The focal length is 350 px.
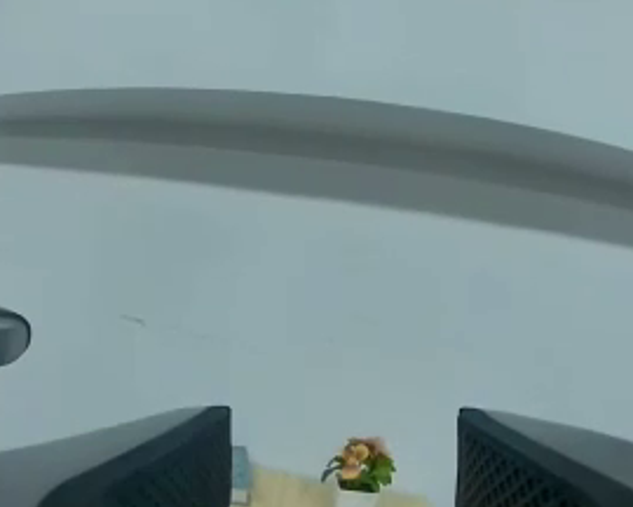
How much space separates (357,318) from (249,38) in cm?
65.7

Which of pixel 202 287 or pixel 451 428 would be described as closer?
pixel 451 428

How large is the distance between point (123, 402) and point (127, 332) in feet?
0.529

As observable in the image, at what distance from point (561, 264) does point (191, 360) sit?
0.841m

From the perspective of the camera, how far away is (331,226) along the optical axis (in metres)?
0.762

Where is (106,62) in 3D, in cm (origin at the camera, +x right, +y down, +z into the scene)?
(-52.9, -46.6, 75.1)

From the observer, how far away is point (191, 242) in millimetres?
794

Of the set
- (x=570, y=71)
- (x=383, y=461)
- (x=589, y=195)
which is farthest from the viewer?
(x=589, y=195)

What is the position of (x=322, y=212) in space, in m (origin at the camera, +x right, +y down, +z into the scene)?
(0.012, -0.090, 0.770)

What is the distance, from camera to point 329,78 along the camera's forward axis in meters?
0.665

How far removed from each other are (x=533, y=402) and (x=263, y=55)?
93.4 centimetres

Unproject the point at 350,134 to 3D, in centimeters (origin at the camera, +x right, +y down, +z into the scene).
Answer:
(7.5, -26.9, 77.4)

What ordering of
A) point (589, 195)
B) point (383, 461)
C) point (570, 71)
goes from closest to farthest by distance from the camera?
point (383, 461)
point (570, 71)
point (589, 195)

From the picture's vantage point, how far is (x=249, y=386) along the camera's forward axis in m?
0.715

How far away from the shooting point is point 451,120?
0.640m

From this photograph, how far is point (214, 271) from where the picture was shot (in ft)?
2.540

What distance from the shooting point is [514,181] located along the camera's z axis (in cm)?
73.5

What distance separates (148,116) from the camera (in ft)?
2.726

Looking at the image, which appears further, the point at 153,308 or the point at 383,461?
the point at 153,308

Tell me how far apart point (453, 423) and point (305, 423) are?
11.69 inches

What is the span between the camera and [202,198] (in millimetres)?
813

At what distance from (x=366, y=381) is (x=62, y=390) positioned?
28.97 inches
